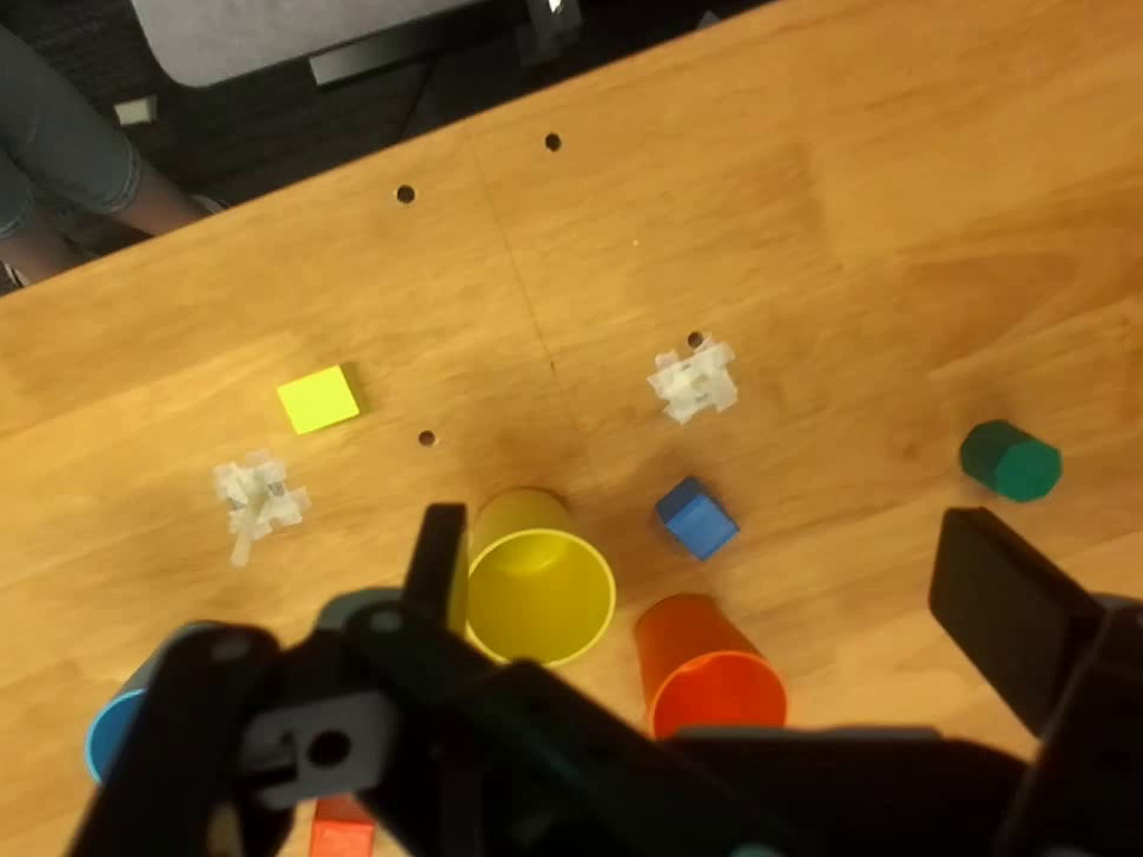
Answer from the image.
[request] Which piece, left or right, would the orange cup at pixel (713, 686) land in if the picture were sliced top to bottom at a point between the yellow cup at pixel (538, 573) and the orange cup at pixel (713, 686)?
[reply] right
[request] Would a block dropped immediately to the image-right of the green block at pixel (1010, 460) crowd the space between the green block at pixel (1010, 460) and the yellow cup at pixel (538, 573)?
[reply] no
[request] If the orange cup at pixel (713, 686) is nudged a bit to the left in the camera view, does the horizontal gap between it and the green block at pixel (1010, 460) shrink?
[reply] no
